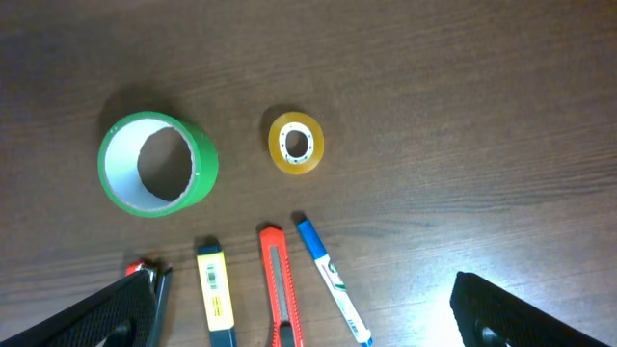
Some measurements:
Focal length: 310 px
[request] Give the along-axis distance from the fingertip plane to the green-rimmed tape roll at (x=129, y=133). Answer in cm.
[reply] roughly 19 cm
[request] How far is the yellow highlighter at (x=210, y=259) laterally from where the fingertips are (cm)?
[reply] left 9 cm
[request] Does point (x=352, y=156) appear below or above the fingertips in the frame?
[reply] above
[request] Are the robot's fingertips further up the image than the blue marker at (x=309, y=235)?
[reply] nope
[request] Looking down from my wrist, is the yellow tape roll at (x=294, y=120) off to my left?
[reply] yep
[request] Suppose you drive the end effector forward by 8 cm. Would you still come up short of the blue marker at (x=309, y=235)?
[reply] yep
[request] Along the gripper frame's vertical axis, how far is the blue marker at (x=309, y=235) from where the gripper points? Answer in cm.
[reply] down 11 cm
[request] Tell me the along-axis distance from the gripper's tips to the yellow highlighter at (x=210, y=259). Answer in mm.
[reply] roughly 166 mm
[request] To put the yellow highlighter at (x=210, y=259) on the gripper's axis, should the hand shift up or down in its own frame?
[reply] down
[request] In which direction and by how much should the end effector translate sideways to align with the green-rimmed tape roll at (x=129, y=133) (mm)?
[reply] left 158 mm
